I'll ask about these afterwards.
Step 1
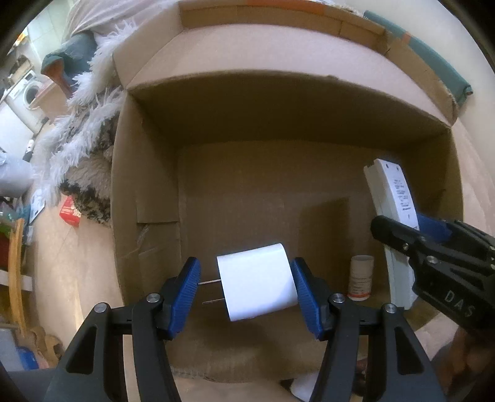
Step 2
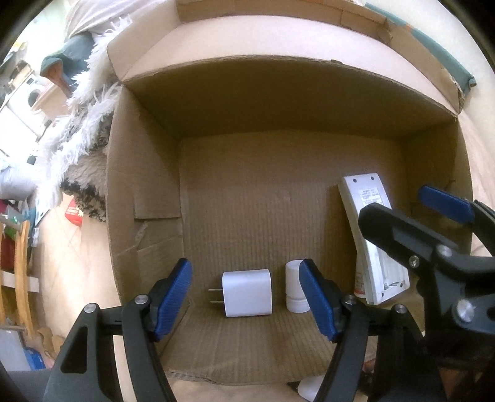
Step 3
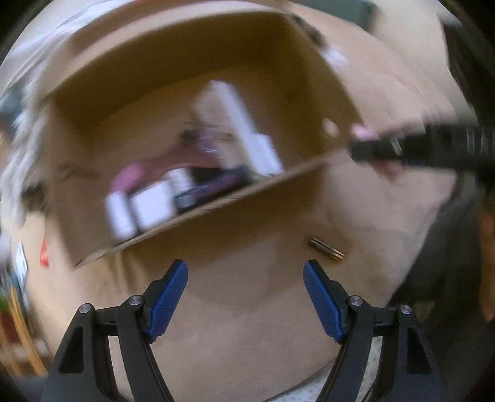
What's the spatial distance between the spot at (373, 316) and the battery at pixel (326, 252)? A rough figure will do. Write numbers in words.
Thirteen centimetres.
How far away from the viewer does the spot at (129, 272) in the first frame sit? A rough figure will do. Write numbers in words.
Nine centimetres.
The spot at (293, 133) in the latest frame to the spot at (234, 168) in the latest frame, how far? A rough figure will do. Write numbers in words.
Ten centimetres.
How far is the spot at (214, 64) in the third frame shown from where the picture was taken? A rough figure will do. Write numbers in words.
Twenty-one centimetres.
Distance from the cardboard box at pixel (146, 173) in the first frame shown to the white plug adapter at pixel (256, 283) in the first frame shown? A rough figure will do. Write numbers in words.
Ten centimetres.
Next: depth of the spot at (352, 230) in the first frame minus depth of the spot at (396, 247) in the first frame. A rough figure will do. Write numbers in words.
Nine centimetres.
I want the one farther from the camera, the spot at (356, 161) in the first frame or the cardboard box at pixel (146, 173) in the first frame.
The spot at (356, 161) in the first frame.
